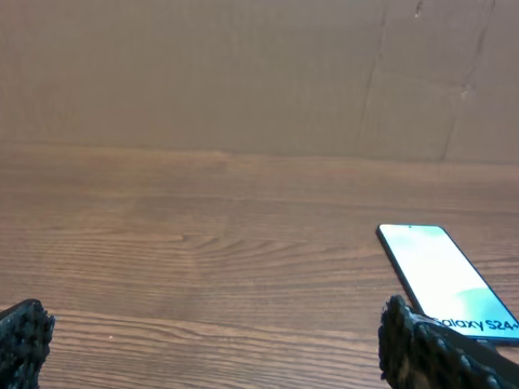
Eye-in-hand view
the phone left-right offset (mm; use signs: + is right) ... 214
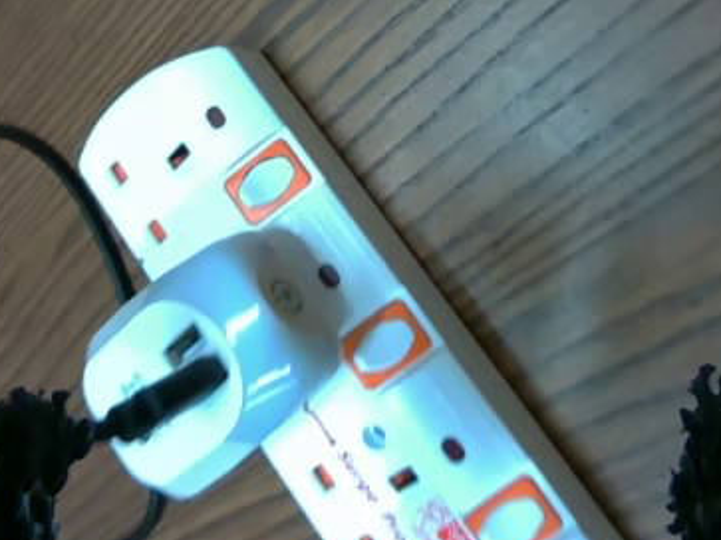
the power strip left-right offset (mm; use signs: + is right) ... 10
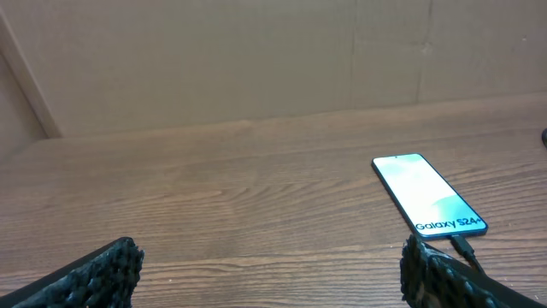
the phone left-right offset (mm; use signs: + is right) ... 188
